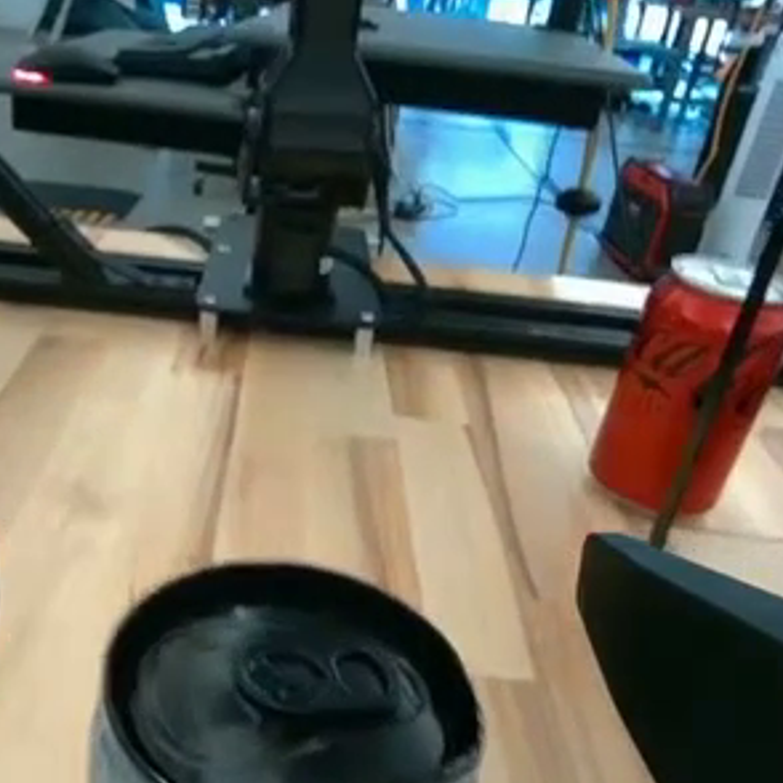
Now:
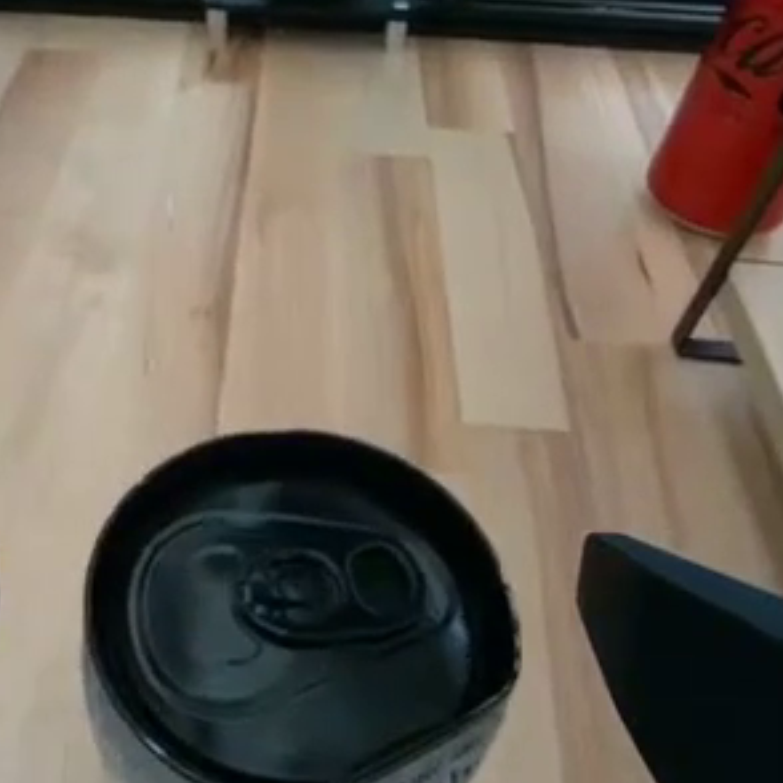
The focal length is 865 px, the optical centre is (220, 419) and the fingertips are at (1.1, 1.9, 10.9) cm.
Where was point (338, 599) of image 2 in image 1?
[325, 685]
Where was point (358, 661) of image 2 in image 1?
[342, 735]
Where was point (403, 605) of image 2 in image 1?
[382, 693]
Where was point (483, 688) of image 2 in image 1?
[455, 752]
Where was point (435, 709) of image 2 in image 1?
[412, 775]
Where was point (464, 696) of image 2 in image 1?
[438, 767]
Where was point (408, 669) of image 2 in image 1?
[387, 745]
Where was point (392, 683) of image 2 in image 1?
[373, 755]
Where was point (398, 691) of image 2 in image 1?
[378, 762]
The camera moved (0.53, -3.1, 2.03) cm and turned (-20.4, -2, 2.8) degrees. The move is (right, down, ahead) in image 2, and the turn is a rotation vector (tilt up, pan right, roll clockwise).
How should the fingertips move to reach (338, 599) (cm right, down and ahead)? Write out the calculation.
Same point in image 1: (325, 685)
Lens distortion: small
With the camera's turn undone = (325, 685) rotated by (20.4, 2, -2.8) degrees = (356, 364)
Parallax in y = 364 - 599 = -235 px
Pixels from centre = 364 - 419 = -55 px
Depth = (focal length × move down - pixels from centre × move ahead) / parallax = (865 × (-3.1) - (-55) × 2.03) / (-235) = (-2681.5 - (-111.65)) / (-235) = -2569.85 / (-235) = 10.9 cm
Right of the camera = (x - centre x) × depth / focal length = (338 - 220) × 10.9 / 865 = 1.5 cm
Down from the camera = (y - centre y) × depth / focal length = (599 - 419) × 10.9 / 865 = 2.3 cm
Offset = (right, down, depth) - fingertips = (1.5, 2.3, 10.9) - (1.1, 1.9, 10.9) = (0.4, 0.4, 0.0) cm
If I closed now, would that point be between the fingertips? yes
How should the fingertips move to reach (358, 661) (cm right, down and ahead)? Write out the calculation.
Same point in image 1: (342, 735)
Lens distortion: small
With the camera's turn undone = (342, 735) rotated by (20.4, 2, -2.8) degrees = (372, 408)
Parallax in y = 408 - 661 = -253 px
Pixels from centre = 408 - 419 = -11 px
Depth = (focal length × move down - pixels from centre × move ahead) / parallax = (865 × (-3.1) - (-11) × 2.03) / (-253) = (-2681.5 - (-22.33)) / (-253) = -2659.17 / (-253) = 10.5 cm
Right of the camera = (x - centre x) × depth / focal length = (358 - 220) × 10.5 / 865 = 1.7 cm
Down from the camera = (y - centre y) × depth / focal length = (661 - 419) × 10.5 / 865 = 2.9 cm
Offset = (right, down, depth) - fingertips = (1.7, 2.9, 10.5) - (1.1, 1.9, 10.9) = (0.6, 1.0, -0.4) cm
If I closed now, would that point be between the fingertips? yes
